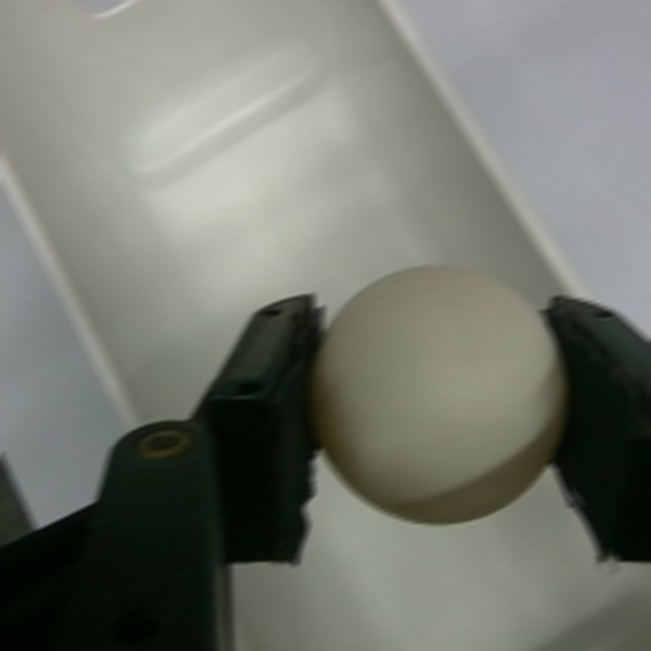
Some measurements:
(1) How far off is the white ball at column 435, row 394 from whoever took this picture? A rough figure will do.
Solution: 9 centimetres
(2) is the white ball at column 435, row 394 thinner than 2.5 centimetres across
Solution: nope
